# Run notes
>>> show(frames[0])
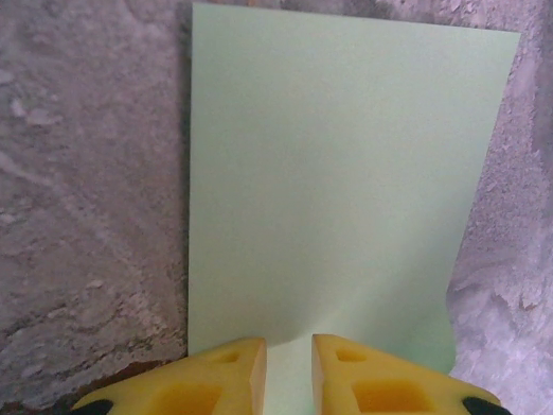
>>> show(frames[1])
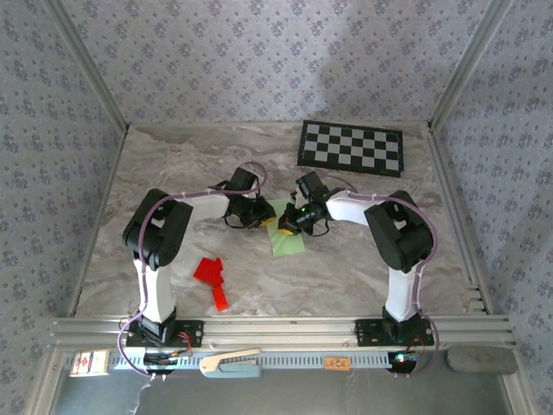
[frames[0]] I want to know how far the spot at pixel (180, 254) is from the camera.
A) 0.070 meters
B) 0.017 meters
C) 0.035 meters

A)

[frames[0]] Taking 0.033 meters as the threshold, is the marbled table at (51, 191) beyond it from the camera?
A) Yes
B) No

A)

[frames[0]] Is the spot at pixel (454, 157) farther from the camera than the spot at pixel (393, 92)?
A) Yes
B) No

A)

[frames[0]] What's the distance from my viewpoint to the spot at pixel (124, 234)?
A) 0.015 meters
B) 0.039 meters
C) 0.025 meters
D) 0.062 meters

D)

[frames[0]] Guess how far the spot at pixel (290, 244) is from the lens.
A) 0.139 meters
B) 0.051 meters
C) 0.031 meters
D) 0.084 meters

D)

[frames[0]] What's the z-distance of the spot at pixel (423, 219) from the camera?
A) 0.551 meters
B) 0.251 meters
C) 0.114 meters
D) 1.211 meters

C)

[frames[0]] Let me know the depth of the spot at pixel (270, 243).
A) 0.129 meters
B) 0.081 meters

B)

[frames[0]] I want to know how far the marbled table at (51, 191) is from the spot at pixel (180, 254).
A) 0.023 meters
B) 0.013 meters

A)

